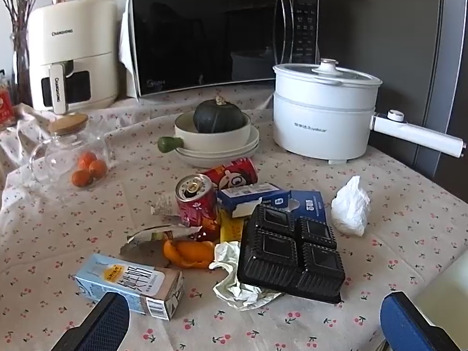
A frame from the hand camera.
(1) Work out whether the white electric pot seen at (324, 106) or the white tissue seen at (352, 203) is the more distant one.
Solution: the white electric pot
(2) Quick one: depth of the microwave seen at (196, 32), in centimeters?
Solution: approx. 56 centimeters
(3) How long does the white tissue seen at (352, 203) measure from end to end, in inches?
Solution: approx. 3 inches
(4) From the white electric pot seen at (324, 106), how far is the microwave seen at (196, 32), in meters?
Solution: approx. 0.32 meters
